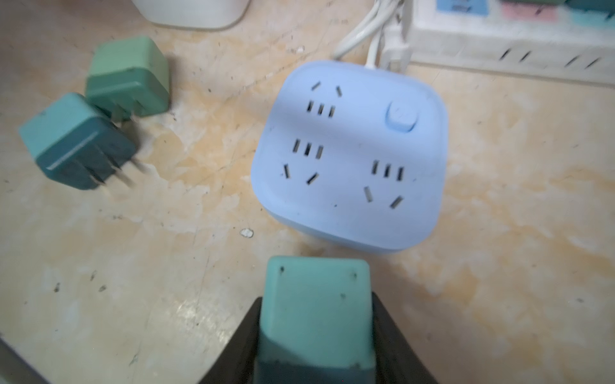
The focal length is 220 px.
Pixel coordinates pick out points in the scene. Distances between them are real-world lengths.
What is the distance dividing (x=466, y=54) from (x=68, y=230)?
0.29 meters

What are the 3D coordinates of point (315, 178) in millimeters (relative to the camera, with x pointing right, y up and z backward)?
(2, 4, -109)

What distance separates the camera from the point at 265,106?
159 millimetres

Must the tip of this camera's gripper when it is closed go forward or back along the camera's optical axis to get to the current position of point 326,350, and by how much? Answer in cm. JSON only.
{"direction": "back", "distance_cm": 2.3}

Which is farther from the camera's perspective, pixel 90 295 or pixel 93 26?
pixel 93 26

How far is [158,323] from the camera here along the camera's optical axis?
117 millimetres

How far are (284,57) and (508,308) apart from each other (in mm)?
211

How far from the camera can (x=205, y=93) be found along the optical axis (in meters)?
0.17

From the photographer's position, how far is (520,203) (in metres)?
0.13

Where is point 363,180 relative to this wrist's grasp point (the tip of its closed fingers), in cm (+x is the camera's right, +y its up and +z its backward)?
(2.7, 5.4, -1.3)

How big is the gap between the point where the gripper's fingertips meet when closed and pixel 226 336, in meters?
0.05

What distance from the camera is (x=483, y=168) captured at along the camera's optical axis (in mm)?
139

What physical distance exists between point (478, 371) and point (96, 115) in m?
0.25

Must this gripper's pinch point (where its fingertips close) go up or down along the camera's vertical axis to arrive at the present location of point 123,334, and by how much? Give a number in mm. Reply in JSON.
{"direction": "down", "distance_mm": 24}

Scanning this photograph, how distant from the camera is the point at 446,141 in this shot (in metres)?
0.11

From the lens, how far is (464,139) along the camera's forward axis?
5.73 inches

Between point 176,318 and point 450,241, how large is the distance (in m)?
0.16

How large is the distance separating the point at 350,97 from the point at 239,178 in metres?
0.09

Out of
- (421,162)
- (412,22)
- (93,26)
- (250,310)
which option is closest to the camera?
(250,310)

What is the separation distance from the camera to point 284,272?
8.0 cm

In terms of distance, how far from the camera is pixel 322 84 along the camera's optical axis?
5.01 inches

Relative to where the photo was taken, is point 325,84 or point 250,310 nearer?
point 250,310

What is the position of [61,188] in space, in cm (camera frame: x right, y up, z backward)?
(-16.7, -0.1, -14.4)

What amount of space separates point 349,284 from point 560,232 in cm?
13.9

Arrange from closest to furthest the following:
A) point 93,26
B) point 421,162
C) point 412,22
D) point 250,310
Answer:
point 250,310
point 421,162
point 412,22
point 93,26

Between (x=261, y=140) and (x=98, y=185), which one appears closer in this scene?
(x=261, y=140)

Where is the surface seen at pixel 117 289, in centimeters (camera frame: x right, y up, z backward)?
(-11.1, -5.5, -12.3)
